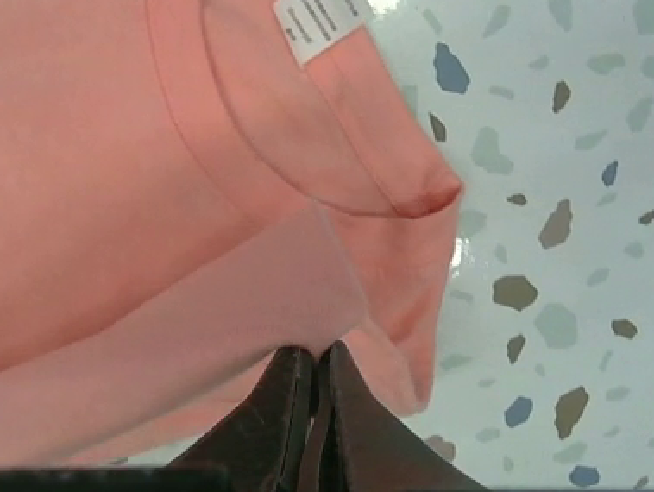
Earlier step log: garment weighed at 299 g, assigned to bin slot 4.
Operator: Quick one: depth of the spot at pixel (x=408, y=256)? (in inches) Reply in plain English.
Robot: The depth is 11.1 inches.
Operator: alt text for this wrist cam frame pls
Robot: Dark gripper jaws at a fold of a salmon-pink shirt on a speckled terrazzo-look surface.
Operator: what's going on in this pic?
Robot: A robot or hand-held gripper has its dark jaws at a folded-over part of a pinkish-orange garment lying on a white speckled surface.
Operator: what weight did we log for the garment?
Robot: 299 g
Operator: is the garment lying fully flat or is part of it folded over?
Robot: Part of it is folded over near the gripper.
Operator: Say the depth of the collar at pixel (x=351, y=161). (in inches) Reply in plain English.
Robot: About 10.9 inches.
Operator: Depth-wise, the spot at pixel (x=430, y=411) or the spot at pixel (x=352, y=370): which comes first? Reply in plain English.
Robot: The spot at pixel (x=352, y=370) is closest.
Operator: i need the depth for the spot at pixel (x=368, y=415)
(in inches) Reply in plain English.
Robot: 3.9 inches.
